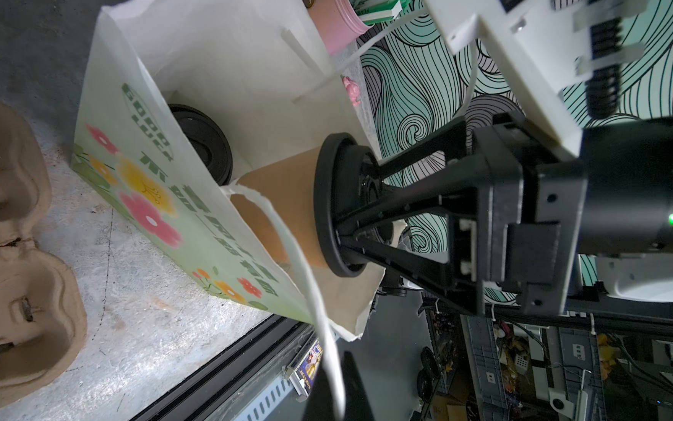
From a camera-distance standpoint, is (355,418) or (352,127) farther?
(352,127)

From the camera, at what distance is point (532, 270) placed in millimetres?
101

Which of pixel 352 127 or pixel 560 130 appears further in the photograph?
pixel 352 127

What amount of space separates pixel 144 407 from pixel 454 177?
0.394 metres

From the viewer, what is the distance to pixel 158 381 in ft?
0.985

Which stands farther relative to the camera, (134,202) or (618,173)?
(134,202)

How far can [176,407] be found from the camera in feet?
1.019

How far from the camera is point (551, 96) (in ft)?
0.329

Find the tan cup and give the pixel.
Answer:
(286, 192)

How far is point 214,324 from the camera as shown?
0.357 metres

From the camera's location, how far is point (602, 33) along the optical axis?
102 mm

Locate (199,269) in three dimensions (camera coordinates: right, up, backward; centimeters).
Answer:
(-14.4, -5.8, -26.7)

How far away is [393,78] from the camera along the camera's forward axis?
781mm

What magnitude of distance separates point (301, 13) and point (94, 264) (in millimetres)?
310

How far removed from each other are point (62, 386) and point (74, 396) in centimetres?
1.5

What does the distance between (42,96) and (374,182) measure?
345 mm

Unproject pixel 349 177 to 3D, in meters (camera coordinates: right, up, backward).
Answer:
(0.007, 0.017, -0.144)

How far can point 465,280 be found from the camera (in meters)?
0.112
